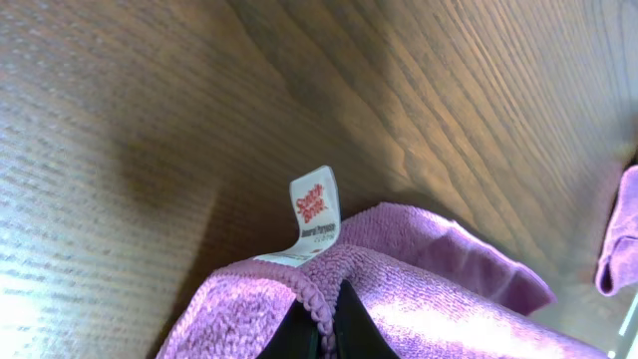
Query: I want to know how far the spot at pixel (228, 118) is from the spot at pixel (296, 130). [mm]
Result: 29 millimetres.
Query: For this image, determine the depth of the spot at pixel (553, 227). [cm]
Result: 32.7 centimetres.
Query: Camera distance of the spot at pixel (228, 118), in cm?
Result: 11.9 centimetres.
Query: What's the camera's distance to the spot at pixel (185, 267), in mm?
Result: 124 millimetres.
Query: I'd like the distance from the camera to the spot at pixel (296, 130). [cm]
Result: 13.6 centimetres.
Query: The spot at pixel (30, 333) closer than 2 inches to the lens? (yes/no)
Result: No.
